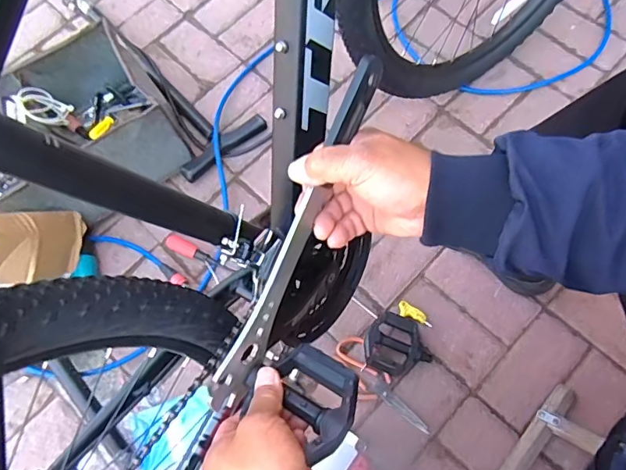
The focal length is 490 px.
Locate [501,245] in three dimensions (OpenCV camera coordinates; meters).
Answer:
(0.141, 0.008, 0.359)

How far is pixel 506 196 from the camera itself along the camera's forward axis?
13.75 inches

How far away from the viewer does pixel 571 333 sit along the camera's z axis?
822 mm

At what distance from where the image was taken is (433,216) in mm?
375

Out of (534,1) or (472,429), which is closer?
(472,429)

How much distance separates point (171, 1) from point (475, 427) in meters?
1.095

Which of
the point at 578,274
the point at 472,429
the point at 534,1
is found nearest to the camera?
the point at 578,274

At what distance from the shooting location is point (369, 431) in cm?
79.9

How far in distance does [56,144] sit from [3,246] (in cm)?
52.0

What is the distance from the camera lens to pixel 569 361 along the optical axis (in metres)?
0.812

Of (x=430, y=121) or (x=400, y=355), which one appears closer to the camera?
(x=400, y=355)

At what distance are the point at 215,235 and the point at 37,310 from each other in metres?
0.164

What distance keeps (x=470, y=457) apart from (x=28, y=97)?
97.3cm

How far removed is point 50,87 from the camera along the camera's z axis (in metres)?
0.973

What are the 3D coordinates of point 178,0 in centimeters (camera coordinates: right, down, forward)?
(-30.4, -53.2, 114.9)

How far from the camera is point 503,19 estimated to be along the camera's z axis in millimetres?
968

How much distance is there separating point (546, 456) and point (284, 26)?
0.739 metres

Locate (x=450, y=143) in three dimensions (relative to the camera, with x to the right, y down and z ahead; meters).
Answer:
(0.282, -0.186, 0.988)

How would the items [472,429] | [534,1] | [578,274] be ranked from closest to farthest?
1. [578,274]
2. [472,429]
3. [534,1]

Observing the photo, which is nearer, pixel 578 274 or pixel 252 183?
pixel 578 274

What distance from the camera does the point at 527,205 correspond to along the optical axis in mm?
330

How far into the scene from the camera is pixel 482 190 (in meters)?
0.357

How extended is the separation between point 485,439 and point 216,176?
68.0cm
